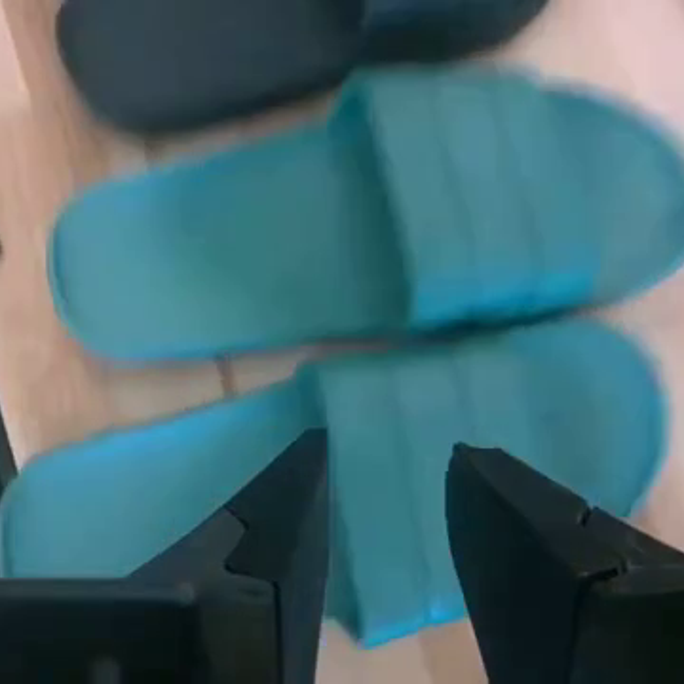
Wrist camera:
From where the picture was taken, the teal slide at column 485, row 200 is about 22 centimetres away.
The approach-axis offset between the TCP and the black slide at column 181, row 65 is 19 centimetres.
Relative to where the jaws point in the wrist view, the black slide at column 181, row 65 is 8 centimetres up.
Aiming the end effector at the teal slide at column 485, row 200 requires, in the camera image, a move up.
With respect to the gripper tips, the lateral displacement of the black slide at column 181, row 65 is 8 centimetres to the left.
